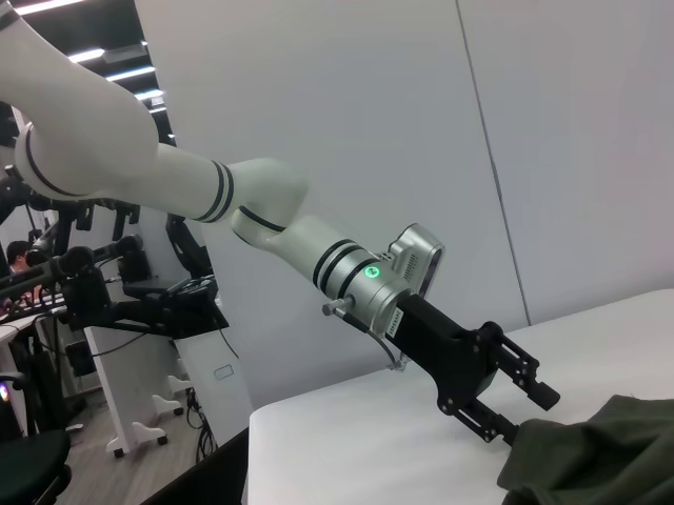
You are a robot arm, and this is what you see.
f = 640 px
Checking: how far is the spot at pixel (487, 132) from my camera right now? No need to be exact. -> 88 cm.
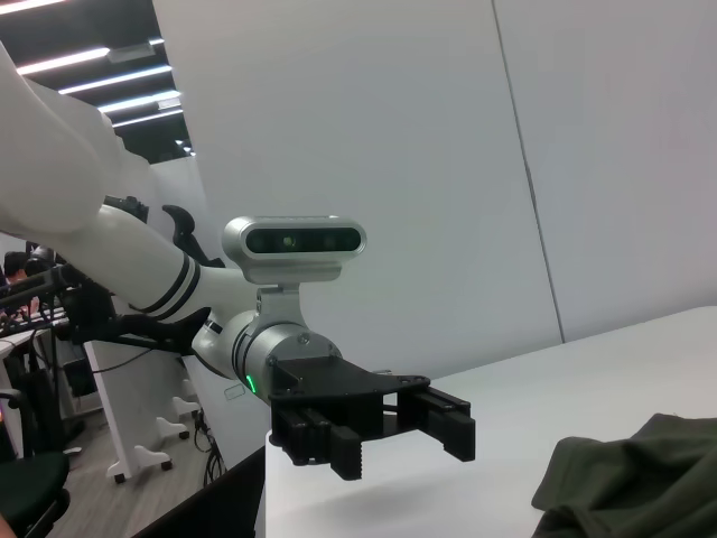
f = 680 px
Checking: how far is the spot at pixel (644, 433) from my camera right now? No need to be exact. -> 56 cm.
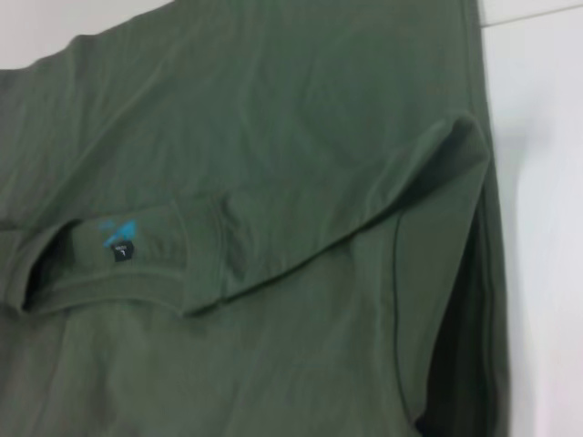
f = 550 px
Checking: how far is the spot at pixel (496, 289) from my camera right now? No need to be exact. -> 26 cm.
